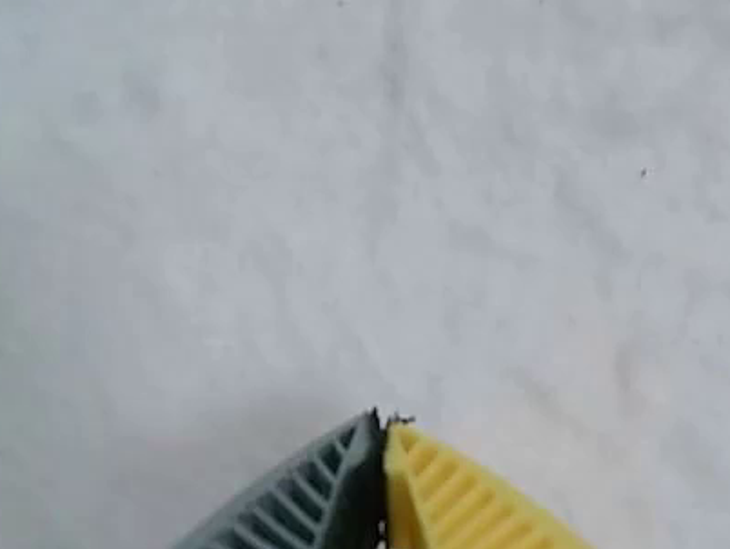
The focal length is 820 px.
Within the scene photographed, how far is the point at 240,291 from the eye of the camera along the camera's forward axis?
0.508ft

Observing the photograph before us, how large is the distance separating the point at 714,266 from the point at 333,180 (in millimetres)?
70

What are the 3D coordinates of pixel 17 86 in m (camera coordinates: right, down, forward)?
(-0.069, -0.037, 0.173)

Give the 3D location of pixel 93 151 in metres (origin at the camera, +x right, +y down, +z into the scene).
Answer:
(-0.052, -0.024, 0.166)

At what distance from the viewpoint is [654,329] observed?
142mm

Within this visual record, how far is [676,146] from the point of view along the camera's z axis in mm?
142

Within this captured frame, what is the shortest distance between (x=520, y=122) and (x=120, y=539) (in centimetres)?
10.5

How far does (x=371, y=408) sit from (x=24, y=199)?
3.14 inches

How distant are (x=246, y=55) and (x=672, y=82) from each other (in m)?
0.080

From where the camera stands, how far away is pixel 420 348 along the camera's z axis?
0.148m

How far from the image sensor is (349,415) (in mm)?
152

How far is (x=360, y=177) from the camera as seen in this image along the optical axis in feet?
0.508

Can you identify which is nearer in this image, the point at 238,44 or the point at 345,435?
the point at 345,435

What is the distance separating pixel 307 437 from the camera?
0.490 ft

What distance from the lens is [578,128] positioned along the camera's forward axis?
152 millimetres

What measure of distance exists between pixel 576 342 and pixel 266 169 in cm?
6.6

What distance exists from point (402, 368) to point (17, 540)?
0.254ft

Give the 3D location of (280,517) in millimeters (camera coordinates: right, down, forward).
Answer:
(-11, 32, 107)

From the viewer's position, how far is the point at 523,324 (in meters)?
0.146
